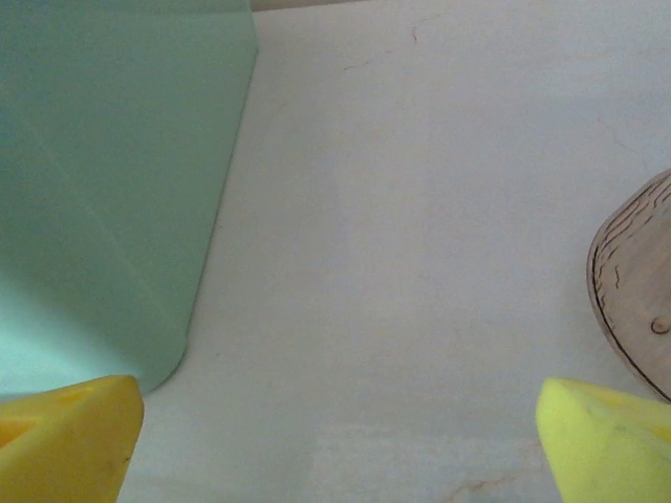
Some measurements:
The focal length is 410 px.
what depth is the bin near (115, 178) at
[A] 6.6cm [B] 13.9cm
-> B
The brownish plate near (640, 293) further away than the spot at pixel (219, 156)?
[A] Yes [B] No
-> B
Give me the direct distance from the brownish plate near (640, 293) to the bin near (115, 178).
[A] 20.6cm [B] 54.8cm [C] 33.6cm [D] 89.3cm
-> A
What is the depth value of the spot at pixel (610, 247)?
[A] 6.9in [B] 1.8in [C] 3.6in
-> A
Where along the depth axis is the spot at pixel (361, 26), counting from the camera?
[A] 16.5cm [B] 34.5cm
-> B
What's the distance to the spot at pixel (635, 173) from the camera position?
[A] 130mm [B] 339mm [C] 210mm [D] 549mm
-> C
